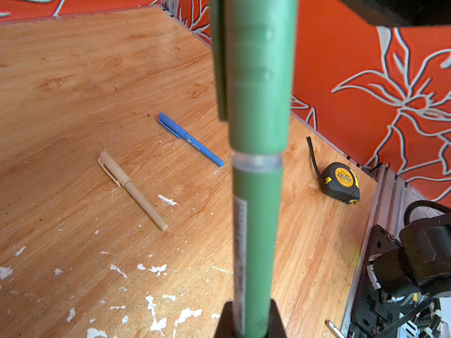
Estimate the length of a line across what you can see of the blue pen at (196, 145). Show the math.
Physical size ≈ 13.6 cm
Opposite edges: (158, 115), (222, 166)
Apparent size = √((222 − 158)² + (166 − 115)²) = 82 px
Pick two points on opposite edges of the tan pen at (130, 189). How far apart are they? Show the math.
Physical size ≈ 13.7 cm
Opposite edges: (99, 155), (167, 229)
Apparent size = √((167 − 99)² + (229 − 155)²) = 100 px
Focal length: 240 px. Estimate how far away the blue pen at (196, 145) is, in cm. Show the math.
Distance from the camera = focal length × physical size ÷ apparent size = 240 × 13.6 ÷ 82 = 39.8 cm
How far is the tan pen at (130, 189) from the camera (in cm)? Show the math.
Distance from the camera = focal length × physical size ÷ apparent size = 240 × 13.7 ÷ 100 = 32.9 cm
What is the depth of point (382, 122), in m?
0.56
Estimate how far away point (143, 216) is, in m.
0.31
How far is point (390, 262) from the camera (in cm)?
34.8
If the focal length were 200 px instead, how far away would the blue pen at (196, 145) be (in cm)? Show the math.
Distance from the camera = focal length × physical size ÷ apparent size = 200 × 13.6 ÷ 82 = 33.2 cm
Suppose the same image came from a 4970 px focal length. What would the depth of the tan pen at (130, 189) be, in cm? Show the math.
Distance from the camera = focal length × physical size ÷ apparent size = 4970 × 13.7 ÷ 100 = 680.9 cm
